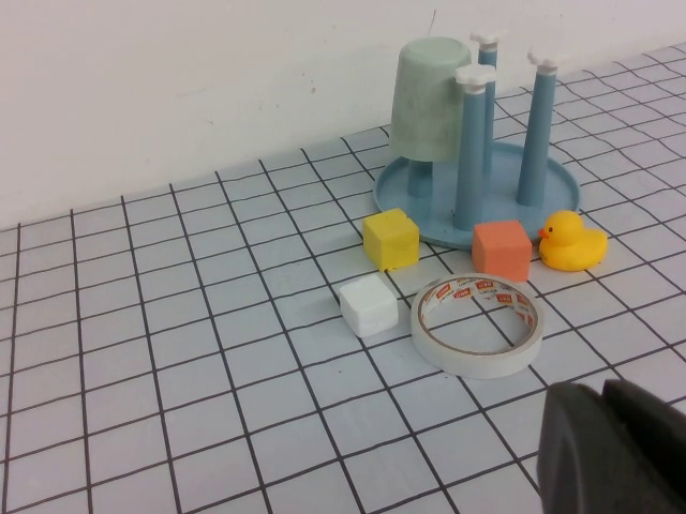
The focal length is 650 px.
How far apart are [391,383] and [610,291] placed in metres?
0.18

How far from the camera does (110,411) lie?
1.306ft

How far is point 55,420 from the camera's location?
1.296ft

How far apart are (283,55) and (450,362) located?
340mm

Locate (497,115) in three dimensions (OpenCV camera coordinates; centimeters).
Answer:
(16.4, -15.8, 70.1)

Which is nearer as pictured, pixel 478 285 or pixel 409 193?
pixel 478 285

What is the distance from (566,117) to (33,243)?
52.9 centimetres

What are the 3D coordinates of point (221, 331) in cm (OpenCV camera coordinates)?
(-8.5, 4.8, 45.0)

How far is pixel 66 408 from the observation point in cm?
40.2

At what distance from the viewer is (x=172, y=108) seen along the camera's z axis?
0.58 m

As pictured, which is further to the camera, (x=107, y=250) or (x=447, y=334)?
(x=107, y=250)

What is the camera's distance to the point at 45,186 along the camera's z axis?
57.2cm

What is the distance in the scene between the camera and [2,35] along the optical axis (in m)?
0.49

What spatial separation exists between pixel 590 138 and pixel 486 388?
0.35 meters

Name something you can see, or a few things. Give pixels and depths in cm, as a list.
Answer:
- stand (557,192): 56.2 cm

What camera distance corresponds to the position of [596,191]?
56.7 centimetres

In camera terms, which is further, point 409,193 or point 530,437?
point 409,193

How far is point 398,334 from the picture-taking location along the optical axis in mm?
437
